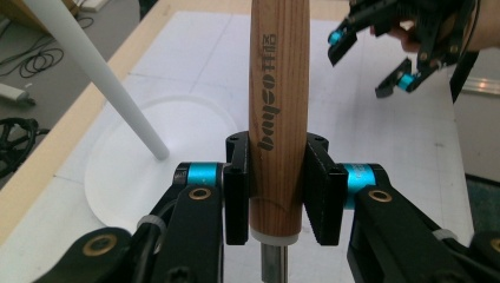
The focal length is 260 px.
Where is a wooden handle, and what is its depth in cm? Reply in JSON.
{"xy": [280, 15], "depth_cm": 8.0}
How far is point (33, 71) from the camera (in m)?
1.546
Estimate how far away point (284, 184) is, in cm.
8.3
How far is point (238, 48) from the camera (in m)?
0.453
